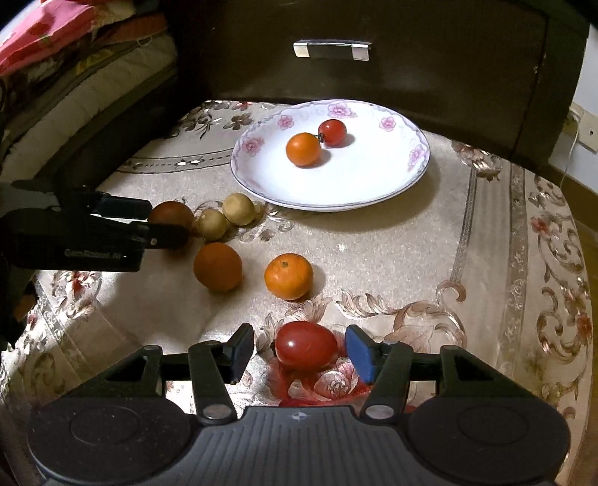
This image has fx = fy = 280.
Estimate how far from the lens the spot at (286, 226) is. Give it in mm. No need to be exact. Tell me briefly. 225 millimeters or so.
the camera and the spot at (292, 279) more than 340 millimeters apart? No
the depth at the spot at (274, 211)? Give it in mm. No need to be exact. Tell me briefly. 237 millimeters or so.
